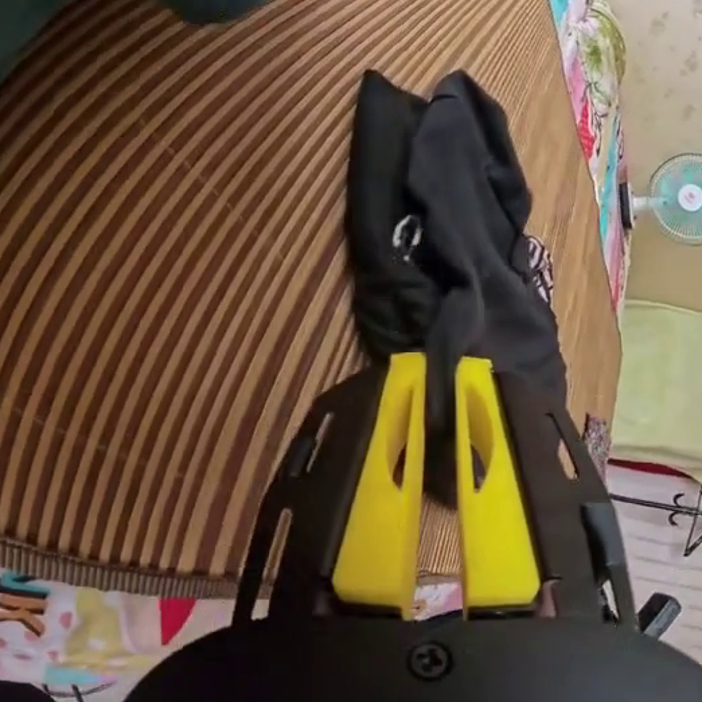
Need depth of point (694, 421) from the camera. 1550mm
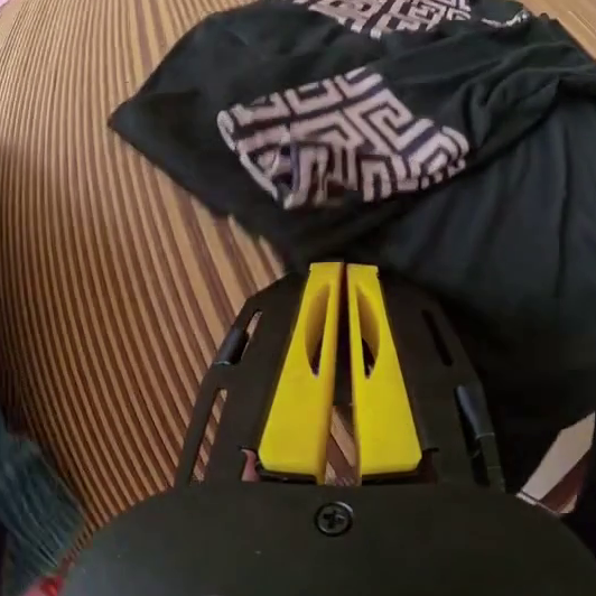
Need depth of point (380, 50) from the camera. 203mm
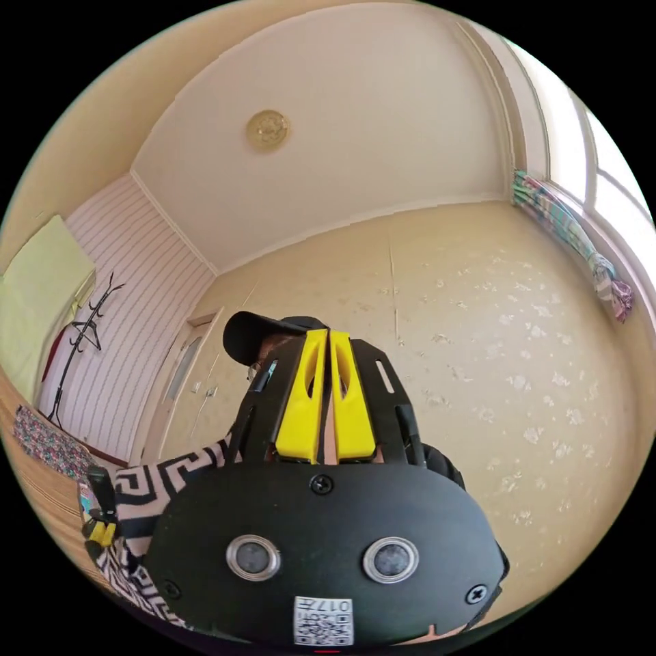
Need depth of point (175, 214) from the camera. 1874mm
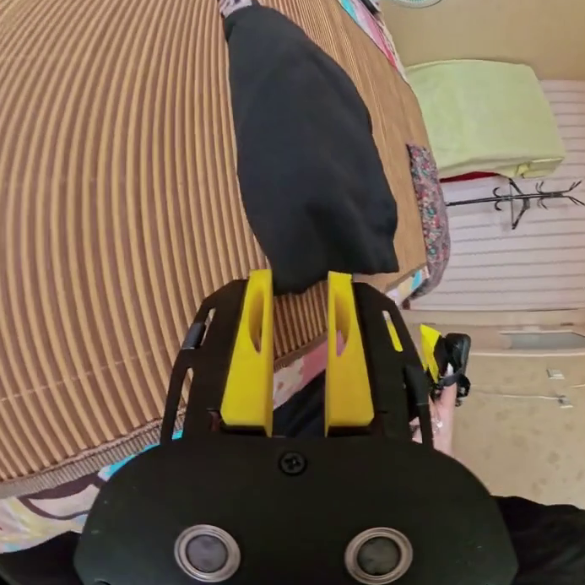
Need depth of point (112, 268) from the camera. 114mm
